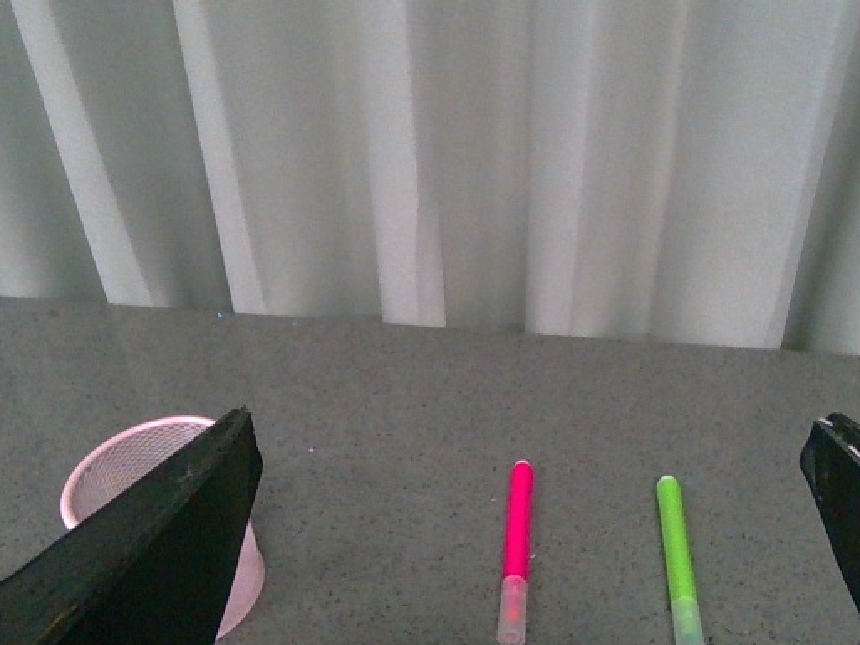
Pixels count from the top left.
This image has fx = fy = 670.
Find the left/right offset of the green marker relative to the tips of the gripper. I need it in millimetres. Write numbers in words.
One hundred fourteen millimetres to the right

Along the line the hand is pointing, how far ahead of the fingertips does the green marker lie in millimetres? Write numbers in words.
One hundred seventy-one millimetres

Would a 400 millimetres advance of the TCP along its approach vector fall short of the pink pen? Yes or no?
No

